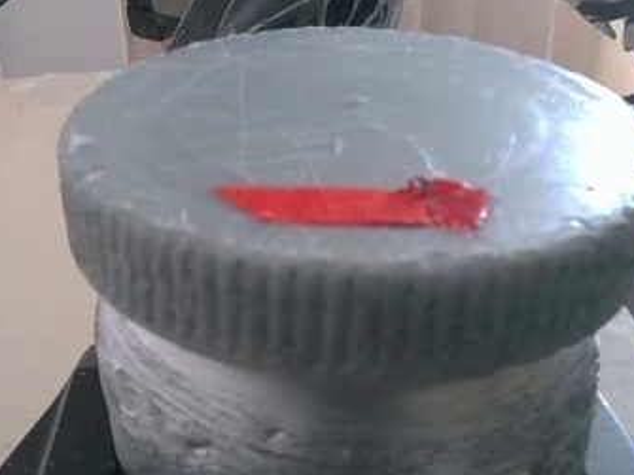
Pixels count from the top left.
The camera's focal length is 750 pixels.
Which object has the greater depth, pixel x=76, y=419 or pixel x=595, y=16? Answer in JSON.
Answer: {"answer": "pixel x=595, y=16"}
How far off is pixel x=371, y=110 from pixel x=173, y=462 (cm)? Roughly is fine. Answer in JSON.
Answer: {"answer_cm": 3}
Checking: how far is pixel x=220, y=453 from my camera right now (cm)? Roughly is fine. Answer in JSON.
Answer: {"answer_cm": 6}
What depth does the camera see pixel x=63, y=424 at (cm)? Roughly is fine. Answer in JSON.
Answer: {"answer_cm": 7}
how far between pixel x=595, y=16 and pixel x=123, y=360
In cm, please. Roughly is fine. Answer in JSON.
Answer: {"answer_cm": 30}
depth of pixel x=123, y=360
In cm, please. Roughly is fine. Answer in JSON.
Answer: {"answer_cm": 6}
how far is it pixel x=63, y=424 to pixel x=220, y=453
In cm, please. Roughly is fine. Answer in JSON.
Answer: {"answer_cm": 2}
